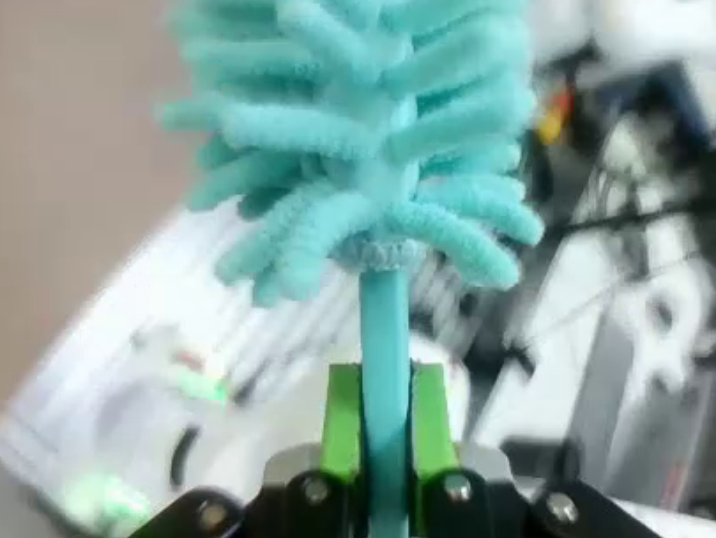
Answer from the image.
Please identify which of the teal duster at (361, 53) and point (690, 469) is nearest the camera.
teal duster at (361, 53)
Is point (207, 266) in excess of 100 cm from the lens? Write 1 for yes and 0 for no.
0
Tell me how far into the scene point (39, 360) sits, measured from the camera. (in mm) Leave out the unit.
473
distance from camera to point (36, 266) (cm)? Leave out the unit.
47.8
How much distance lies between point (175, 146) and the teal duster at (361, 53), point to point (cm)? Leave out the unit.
50.4
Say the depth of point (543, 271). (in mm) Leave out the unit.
1029
